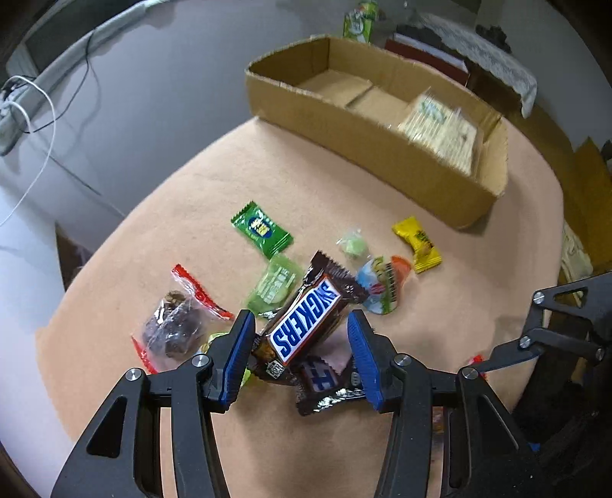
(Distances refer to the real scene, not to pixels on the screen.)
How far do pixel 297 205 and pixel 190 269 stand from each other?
101 mm

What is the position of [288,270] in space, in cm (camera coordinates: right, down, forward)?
(-0.9, 1.2, 16.8)

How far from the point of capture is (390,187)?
19.8 centimetres

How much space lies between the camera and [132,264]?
0.565 ft

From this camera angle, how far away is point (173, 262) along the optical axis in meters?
0.173

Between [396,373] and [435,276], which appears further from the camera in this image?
[435,276]

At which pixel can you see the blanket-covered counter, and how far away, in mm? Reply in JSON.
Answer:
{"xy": [183, 214], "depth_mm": 188}

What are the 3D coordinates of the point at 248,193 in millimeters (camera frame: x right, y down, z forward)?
(-46, -52, 195)

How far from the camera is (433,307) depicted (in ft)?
0.526

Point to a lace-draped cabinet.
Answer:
(486, 57)

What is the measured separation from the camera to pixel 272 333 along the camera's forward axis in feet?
0.389

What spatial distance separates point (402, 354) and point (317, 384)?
7.1 cm

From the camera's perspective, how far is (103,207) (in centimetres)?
47.6

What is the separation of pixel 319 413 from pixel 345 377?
1.47 inches

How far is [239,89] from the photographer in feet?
1.810

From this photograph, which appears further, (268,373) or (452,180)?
(452,180)

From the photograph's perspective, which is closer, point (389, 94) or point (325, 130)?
point (325, 130)

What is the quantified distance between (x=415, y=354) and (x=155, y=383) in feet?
0.537

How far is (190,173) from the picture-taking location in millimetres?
205
